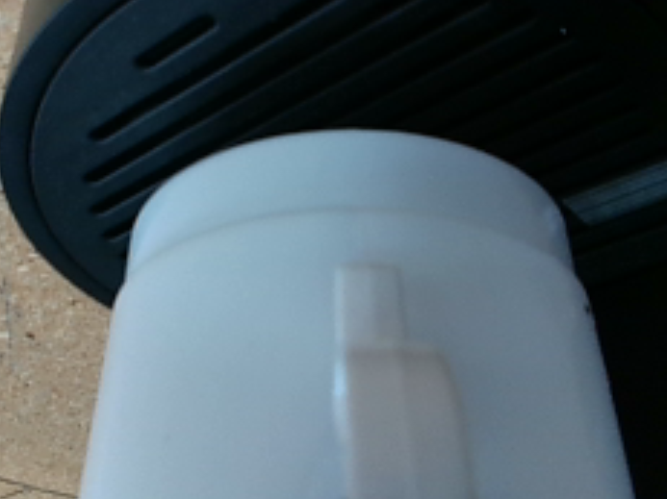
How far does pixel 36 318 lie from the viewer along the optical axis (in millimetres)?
238

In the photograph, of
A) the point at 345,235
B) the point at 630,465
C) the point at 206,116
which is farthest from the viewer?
the point at 630,465

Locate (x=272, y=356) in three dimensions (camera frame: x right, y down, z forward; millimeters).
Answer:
(-7, 13, 105)

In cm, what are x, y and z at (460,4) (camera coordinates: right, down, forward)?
(1.7, -3.3, 11.7)

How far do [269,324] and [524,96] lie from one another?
0.05 m

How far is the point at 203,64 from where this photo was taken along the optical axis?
0.12m

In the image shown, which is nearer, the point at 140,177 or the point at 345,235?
the point at 345,235

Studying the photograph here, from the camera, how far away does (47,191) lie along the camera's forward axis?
0.14 meters

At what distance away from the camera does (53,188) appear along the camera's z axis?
0.473ft

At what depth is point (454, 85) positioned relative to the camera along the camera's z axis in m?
0.13

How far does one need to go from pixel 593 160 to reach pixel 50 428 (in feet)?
0.71

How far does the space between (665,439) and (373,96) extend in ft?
0.26

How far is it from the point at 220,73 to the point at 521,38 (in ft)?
0.14

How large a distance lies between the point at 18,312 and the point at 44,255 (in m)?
0.08

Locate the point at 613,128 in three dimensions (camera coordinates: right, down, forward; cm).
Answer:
(4.3, -1.9, 13.8)

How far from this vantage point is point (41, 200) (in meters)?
0.15

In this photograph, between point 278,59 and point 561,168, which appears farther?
point 561,168

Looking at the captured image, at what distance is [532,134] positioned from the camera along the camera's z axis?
0.455ft

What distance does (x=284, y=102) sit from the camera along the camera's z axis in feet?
0.43

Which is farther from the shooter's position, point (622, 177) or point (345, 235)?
point (622, 177)

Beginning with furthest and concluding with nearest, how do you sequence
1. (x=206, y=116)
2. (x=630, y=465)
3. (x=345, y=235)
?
(x=630, y=465) > (x=206, y=116) > (x=345, y=235)

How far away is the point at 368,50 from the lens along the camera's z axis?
0.405 ft

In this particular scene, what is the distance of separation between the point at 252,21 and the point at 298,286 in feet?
0.12
